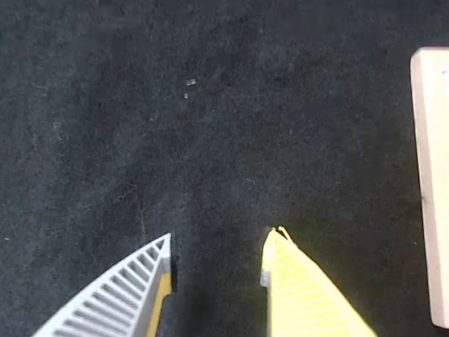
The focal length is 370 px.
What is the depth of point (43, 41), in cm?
16.1
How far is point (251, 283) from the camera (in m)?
0.151
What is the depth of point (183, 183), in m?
0.155
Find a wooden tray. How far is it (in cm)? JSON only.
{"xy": [430, 210], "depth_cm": 15.6}
